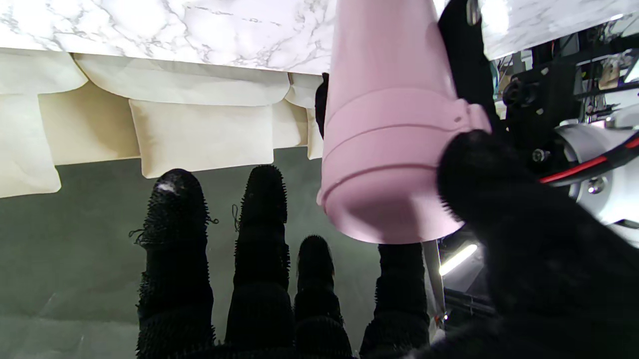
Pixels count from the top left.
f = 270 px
[request] Let me check the distance from the spot at (96, 181) to the spot at (243, 136). Measure in centimetres.
[reply] about 30.3 centimeters
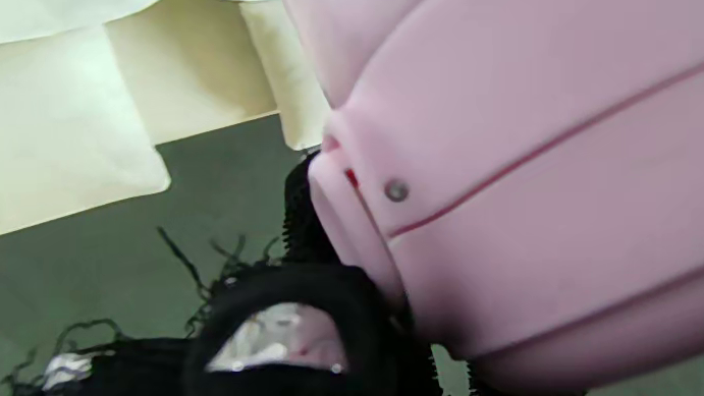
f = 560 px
[request] Let me check the distance from the spot at (191, 154) to the spot at (89, 99). Measure in centimetres.
[reply] about 9.2 centimeters
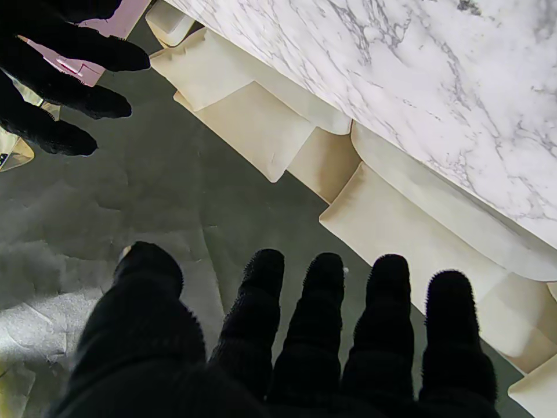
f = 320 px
[request] Let me check the distance from the spot at (261, 245) to the spot at (164, 192). Measure in centimetres.
[reply] about 26.7 centimeters
